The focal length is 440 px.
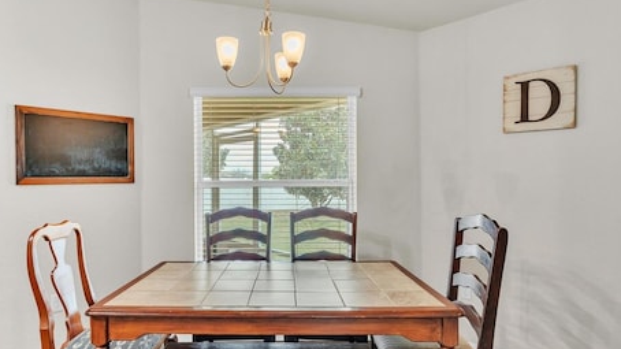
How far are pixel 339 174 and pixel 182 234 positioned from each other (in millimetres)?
1387

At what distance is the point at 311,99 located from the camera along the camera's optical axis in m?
3.65

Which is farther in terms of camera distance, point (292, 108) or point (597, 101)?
point (292, 108)

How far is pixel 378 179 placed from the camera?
12.1 feet

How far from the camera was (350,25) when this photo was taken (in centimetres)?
367

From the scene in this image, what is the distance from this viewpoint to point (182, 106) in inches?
138

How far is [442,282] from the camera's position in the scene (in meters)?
3.60

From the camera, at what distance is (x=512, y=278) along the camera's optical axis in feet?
10.5

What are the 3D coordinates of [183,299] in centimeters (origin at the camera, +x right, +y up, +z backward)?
(-55, -54, -185)

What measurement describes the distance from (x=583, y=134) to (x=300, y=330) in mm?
2231

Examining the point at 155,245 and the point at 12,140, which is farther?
the point at 155,245

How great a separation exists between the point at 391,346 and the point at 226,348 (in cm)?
78

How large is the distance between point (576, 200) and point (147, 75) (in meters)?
3.16

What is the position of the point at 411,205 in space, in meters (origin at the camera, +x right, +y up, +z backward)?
(0.82, -0.26, -3.70)

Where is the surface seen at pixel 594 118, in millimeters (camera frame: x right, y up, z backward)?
(1719, 339, -2826)

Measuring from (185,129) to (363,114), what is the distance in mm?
1457

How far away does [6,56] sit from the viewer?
2585 millimetres

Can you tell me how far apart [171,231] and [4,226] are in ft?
3.93

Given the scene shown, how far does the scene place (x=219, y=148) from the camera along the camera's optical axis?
3607 mm

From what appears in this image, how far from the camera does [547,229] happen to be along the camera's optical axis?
3021 millimetres

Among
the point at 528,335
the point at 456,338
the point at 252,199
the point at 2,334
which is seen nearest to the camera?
the point at 456,338

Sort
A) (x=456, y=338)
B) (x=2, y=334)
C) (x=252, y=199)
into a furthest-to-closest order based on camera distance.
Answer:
1. (x=252, y=199)
2. (x=2, y=334)
3. (x=456, y=338)

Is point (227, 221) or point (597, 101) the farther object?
point (227, 221)
